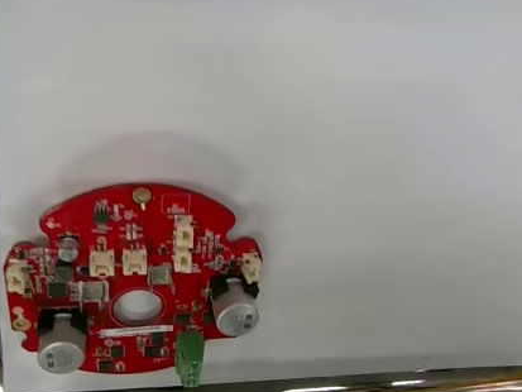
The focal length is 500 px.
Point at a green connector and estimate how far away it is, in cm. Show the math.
Position in the image: (190, 348)
Opposite edges: (190, 330), (190, 386)
Size in pixels = 386 - 330 = 56 px
Real size ≈ 2.2 cm
Depth = focal length × real size / size in pixels = 500 × 2.2 / 56 = 19.6 cm
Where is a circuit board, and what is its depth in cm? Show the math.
Position in the image: (177, 252)
Opposite edges: (5, 278), (258, 278)
Size in pixels = 258 - 5 = 253 px
Real size ≈ 8.9 cm
Depth = focal length × real size / size in pixels = 500 × 8.9 / 253 = 17.6 cm
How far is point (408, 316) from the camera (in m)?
0.227
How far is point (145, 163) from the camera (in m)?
0.177
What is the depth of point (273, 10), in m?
0.170
